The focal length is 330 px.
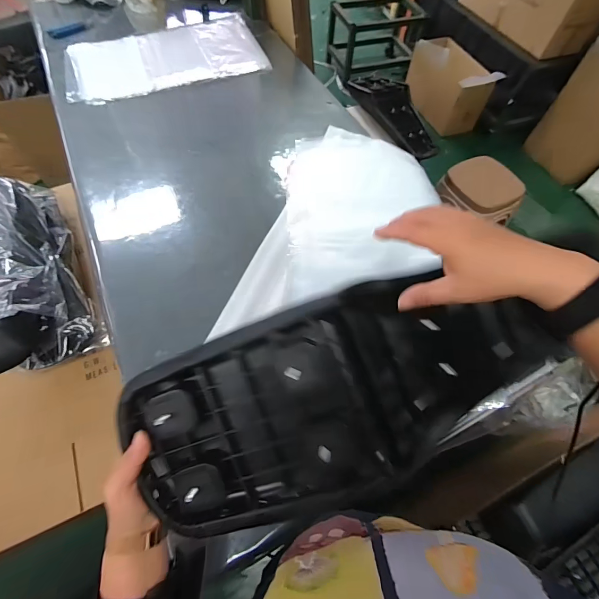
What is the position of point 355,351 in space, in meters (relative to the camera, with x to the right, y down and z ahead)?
(0.059, 0.054, 0.344)

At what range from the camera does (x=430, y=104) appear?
2.207 meters

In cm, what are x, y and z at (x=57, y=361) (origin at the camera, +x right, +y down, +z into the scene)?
(-58.2, 14.8, 79.7)

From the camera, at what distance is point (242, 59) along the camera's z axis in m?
1.124

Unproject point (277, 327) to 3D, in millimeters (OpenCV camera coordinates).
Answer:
(-20, 27, 320)

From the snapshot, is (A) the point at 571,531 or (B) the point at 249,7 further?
(B) the point at 249,7

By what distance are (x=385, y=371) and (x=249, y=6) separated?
1.500 meters

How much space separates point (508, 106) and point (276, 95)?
1628mm

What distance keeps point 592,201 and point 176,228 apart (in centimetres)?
229.4

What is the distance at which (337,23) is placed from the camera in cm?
226.1

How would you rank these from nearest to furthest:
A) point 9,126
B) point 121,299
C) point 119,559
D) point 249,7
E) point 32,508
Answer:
point 119,559 < point 121,299 < point 32,508 < point 249,7 < point 9,126

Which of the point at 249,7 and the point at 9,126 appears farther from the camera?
the point at 9,126

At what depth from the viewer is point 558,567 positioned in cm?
80.2

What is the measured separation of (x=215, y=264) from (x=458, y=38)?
7.918 feet

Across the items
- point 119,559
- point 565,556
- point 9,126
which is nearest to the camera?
point 119,559

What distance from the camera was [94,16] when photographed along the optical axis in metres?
1.291

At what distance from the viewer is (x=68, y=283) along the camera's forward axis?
2.766 feet

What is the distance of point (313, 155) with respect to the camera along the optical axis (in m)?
0.894

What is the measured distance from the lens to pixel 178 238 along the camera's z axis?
2.523 feet

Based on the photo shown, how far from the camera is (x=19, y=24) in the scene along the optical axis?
1.604m

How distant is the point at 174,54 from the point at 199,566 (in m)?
1.405

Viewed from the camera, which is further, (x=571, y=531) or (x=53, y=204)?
(x=53, y=204)

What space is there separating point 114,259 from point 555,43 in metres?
2.436
